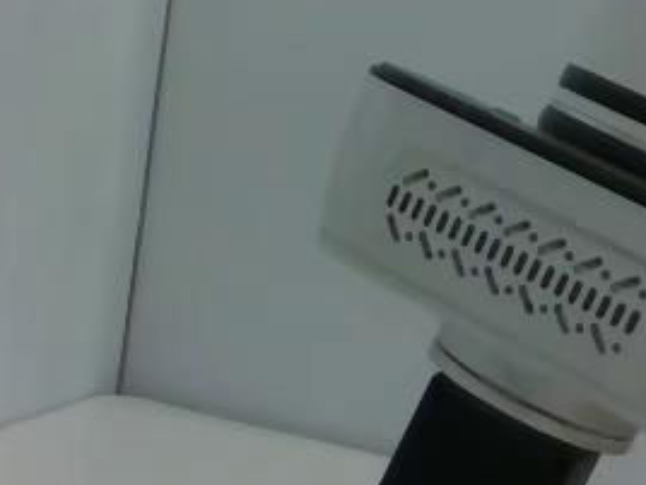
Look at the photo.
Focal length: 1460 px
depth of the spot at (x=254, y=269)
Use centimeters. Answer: 102.4cm
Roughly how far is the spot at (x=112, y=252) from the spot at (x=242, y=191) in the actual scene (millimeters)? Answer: 100mm
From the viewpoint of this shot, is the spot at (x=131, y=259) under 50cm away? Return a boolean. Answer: False
